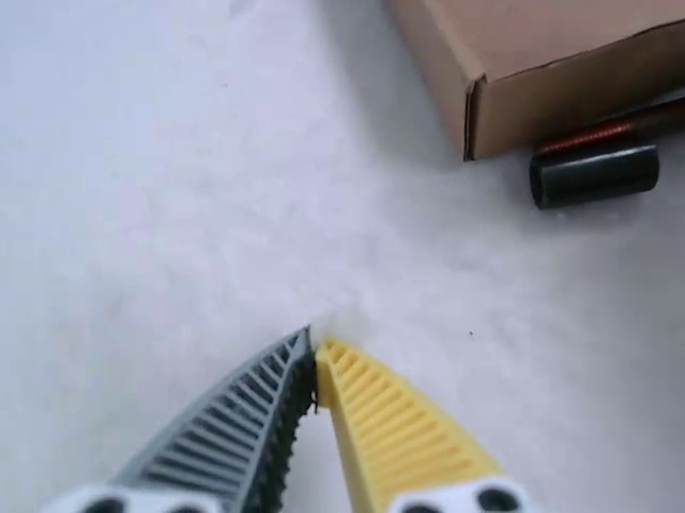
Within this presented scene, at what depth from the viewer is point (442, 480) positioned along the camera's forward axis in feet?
0.265

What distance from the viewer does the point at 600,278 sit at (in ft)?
0.547

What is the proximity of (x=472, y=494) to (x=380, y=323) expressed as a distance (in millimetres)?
110

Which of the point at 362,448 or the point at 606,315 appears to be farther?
the point at 606,315

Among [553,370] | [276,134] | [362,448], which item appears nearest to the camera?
[362,448]

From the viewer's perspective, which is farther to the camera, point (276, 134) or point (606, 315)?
point (276, 134)

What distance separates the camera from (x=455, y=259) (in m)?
0.184

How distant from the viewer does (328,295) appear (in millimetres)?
194

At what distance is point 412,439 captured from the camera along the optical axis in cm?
9.1

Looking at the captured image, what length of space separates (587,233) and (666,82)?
69 millimetres

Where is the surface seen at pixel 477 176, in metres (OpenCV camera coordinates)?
(0.054, -0.033, 0.195)

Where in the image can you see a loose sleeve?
(594, 176)

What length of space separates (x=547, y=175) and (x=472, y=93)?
0.129 feet

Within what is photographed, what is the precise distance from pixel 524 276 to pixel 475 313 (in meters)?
0.022

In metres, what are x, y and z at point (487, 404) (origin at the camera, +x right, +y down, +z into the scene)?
(0.048, 0.049, 0.162)

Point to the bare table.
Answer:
(162, 214)

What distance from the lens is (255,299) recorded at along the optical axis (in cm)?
20.3

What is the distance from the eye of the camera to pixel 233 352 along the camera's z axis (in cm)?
19.7

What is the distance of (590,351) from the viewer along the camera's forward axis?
0.160m
